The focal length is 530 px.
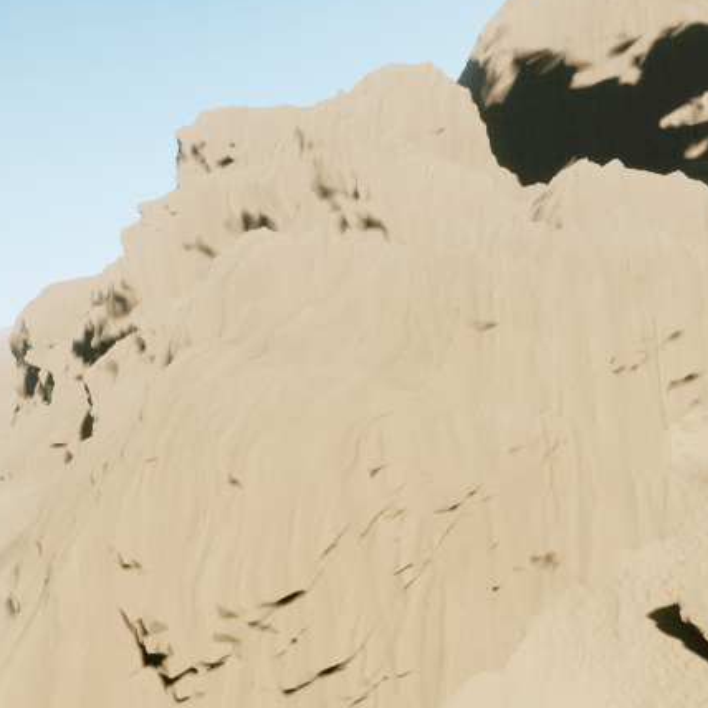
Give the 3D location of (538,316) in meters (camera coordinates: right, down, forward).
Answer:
(8.99, -1.72, 26.12)

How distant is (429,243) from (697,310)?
15.6 metres

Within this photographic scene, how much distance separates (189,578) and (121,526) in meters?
2.92

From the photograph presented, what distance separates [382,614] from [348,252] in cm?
1899

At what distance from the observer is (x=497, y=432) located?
2178 cm

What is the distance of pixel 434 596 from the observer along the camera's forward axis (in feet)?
57.4

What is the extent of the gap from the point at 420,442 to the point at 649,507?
12.3m

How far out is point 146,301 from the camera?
135 ft

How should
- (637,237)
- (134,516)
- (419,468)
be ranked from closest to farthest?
(134,516) < (419,468) < (637,237)

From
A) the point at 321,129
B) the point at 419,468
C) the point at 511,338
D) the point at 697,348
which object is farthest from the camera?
the point at 321,129

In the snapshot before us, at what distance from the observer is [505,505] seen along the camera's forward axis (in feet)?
67.4

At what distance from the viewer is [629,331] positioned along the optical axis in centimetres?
2980

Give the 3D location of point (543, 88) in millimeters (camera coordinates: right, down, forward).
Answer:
(17198, -23855, 50680)

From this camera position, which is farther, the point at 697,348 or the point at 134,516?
the point at 697,348

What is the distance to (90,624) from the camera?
15.0 m

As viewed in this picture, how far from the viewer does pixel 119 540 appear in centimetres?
1535

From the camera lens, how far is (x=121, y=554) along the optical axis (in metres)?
15.3

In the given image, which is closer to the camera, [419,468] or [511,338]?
[419,468]

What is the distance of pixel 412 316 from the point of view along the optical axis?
25786 mm

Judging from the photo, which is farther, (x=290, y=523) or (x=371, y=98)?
(x=371, y=98)

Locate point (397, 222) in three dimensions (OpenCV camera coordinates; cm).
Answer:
(306, -905, 3818)

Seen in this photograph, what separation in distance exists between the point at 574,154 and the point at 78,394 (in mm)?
50313

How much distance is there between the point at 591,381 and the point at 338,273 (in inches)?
554
